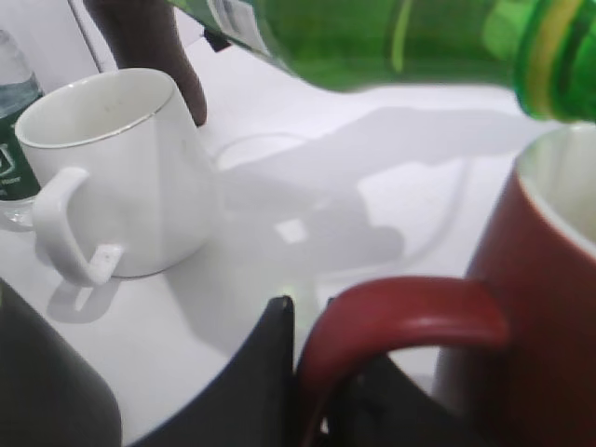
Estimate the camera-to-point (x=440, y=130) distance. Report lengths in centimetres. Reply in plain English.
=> It's roughly 32.9 cm from the lens.
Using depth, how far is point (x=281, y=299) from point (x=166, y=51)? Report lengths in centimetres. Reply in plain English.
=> I'd say 28.5 cm.
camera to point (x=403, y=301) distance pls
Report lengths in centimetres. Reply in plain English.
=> I'd estimate 7.4 cm.
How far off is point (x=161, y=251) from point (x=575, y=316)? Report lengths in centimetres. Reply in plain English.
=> roughly 21.9 cm
